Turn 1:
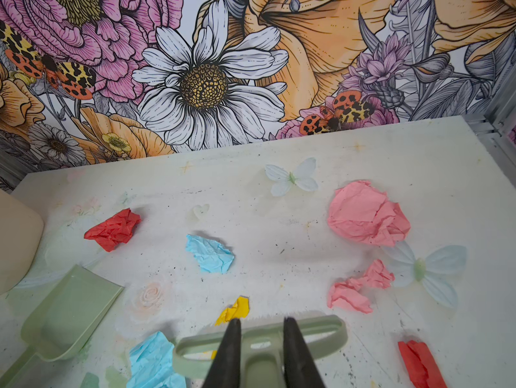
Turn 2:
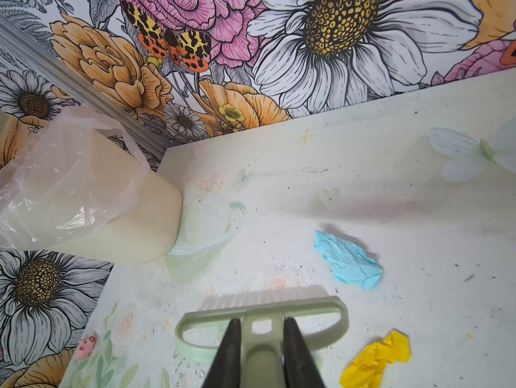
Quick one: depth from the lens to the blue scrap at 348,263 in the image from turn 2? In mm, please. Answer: I'd say 271 mm.
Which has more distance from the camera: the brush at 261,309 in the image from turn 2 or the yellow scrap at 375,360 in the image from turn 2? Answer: It's the yellow scrap.
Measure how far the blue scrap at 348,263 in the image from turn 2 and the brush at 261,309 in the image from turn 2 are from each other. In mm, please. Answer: About 205 mm apart.
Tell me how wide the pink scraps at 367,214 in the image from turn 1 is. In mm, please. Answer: Around 76 mm across.
